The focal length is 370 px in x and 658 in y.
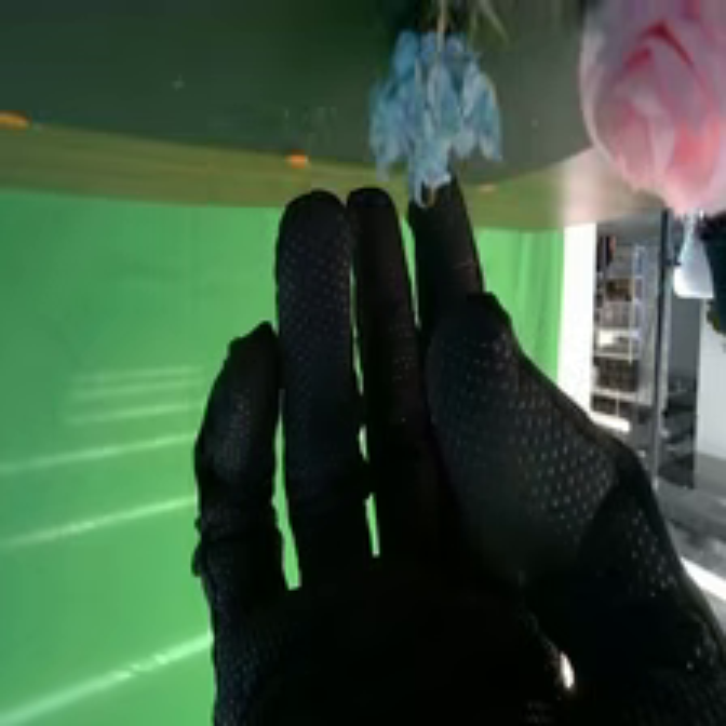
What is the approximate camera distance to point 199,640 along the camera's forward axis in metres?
0.389

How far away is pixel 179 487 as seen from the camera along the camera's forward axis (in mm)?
366

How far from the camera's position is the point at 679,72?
0.101 metres

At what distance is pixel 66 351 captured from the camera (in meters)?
0.310

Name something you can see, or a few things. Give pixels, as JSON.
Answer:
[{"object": "blue flower", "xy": [435, 105]}, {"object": "pink rose", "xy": [656, 98]}]

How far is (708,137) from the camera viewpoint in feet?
0.331
